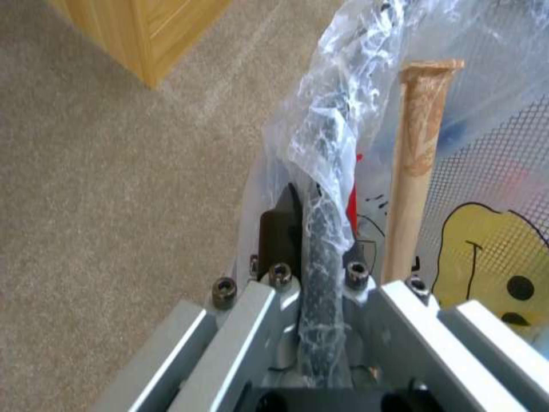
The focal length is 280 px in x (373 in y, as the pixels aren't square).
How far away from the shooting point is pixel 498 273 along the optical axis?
0.22 meters

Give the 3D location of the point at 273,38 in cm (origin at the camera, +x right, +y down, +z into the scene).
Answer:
(0.1, -32.5, 70.5)

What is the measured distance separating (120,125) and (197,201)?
0.618ft

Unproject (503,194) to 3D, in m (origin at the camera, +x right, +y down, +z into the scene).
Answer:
(0.169, -0.008, 0.201)

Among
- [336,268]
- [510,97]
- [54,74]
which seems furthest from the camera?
[54,74]

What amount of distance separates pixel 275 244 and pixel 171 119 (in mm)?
513

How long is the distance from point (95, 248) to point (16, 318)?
11.8 centimetres

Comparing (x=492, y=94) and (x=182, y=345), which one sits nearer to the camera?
(x=182, y=345)

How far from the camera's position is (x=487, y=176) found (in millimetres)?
201

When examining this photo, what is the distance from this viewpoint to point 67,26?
0.57 meters

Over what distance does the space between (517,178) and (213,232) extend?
419mm

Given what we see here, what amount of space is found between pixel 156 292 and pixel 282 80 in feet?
1.46

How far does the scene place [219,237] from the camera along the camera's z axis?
19.68 inches

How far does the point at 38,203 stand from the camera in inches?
17.64

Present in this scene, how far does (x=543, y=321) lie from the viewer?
7.96 inches

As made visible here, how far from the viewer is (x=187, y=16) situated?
22.55 inches

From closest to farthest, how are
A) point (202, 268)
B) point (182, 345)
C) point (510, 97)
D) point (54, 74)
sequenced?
point (182, 345) → point (510, 97) → point (202, 268) → point (54, 74)

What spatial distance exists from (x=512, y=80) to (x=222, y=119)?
0.50m

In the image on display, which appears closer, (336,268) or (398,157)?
(336,268)

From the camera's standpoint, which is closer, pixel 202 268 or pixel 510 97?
pixel 510 97

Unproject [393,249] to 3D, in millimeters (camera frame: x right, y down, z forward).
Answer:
(72, 19, 166)

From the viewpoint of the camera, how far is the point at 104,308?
1.379ft

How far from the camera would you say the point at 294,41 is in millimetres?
723
